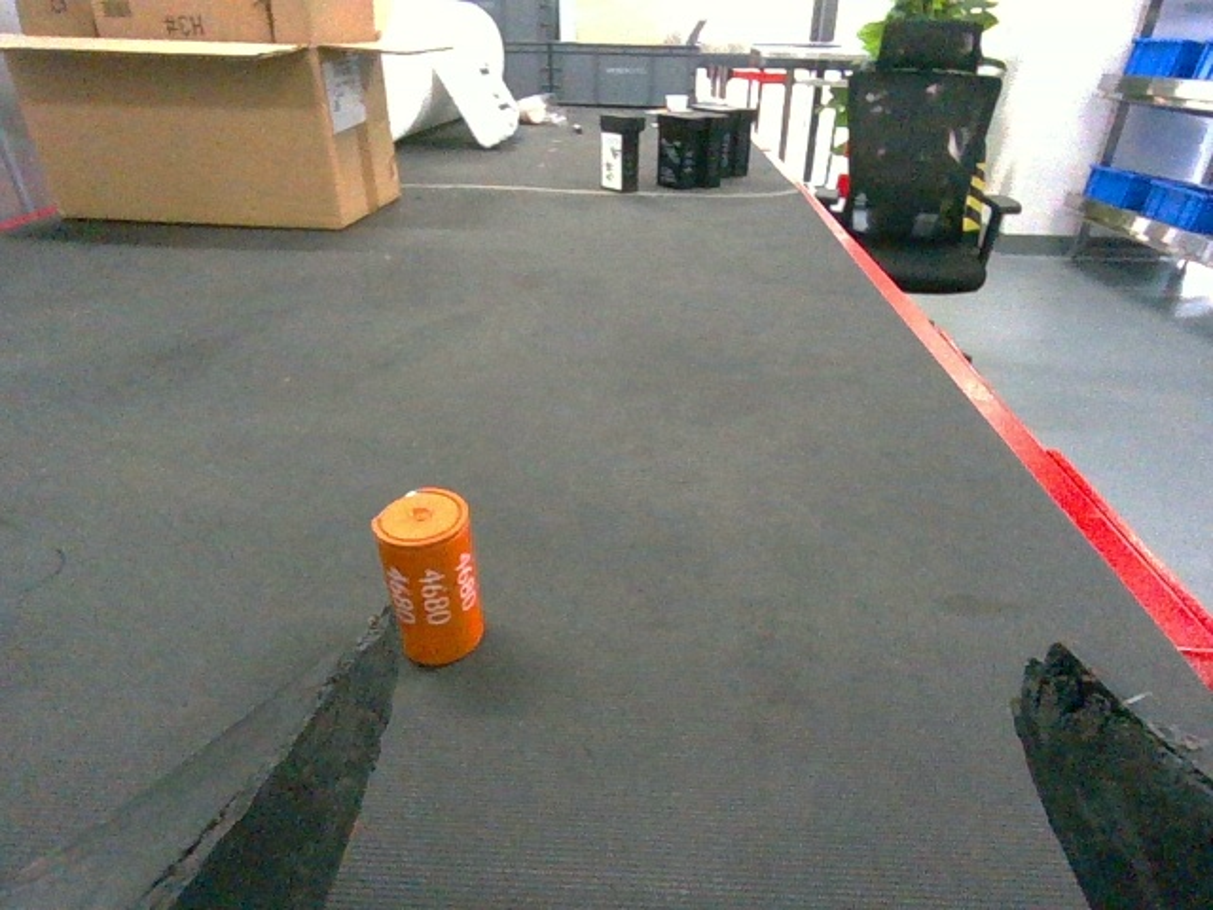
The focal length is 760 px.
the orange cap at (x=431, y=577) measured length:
89 mm
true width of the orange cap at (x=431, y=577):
44 mm
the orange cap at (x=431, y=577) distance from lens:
355 mm
